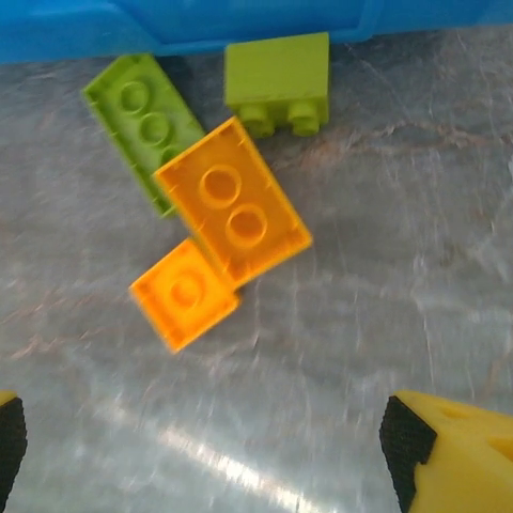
Suppose the image is cut in two down the middle and only the left piece is saved. Is the long green lego @ <145, 117> in the saved piece?

yes

Bucketing x into two bins where bin 0 is the left half, which does the long green lego @ <145, 117> fall in, column 0 or column 1?

column 0

Suppose the frame were flipped horizontally; would the small green lego @ <276, 77> then be rightward of the orange lego @ <183, 296>?

no

If someone who confuses left with right were asked to point at the object on the left here, which would they point at, the orange lego @ <183, 296> or the small green lego @ <276, 77>?

the small green lego

After rotating the image 180 degrees, would the long green lego @ <145, 117> be shown higher than the orange lego @ <183, 296>?

no

